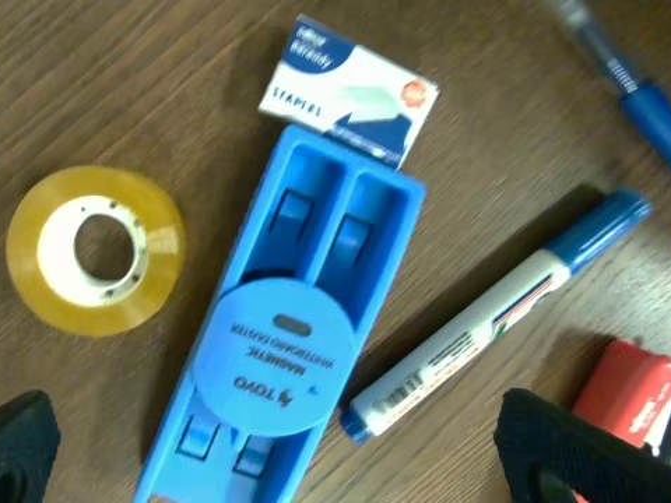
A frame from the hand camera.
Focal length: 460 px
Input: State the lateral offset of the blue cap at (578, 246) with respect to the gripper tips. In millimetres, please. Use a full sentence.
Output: Centering the tool tip on the blue cap at (578, 246) calls for a sideways translation of 110 millimetres to the right.
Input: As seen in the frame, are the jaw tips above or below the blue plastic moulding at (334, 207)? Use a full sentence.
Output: In the frame, the jaw tips are below the blue plastic moulding at (334, 207).
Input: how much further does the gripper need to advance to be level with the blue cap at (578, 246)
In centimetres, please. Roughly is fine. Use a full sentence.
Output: The remaining forward travel before the fingers are even with the blue cap at (578, 246) is 8 centimetres.
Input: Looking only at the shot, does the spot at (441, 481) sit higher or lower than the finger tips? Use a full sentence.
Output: The spot at (441, 481) is lower in the shot.
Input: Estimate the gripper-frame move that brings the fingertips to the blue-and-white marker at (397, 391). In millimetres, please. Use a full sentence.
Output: Measured from the fingertips in the tool frame, the blue-and-white marker at (397, 391) lies 44 millimetres to the right, 47 millimetres down and 56 millimetres forward.
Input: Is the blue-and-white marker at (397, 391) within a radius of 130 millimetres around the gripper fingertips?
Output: yes
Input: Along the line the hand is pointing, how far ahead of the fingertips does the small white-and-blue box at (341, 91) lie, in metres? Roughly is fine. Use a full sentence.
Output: The gripper's remaining advance to be level with the small white-and-blue box at (341, 91) is 0.08 metres.
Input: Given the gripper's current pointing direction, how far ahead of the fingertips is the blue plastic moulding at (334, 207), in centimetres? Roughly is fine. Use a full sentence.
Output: In the gripper's forward direction, the gap from the tips to the blue plastic moulding at (334, 207) measures 7 centimetres.
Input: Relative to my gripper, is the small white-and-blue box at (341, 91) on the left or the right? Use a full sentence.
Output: Relative to the end effector, the small white-and-blue box at (341, 91) falls on the right.
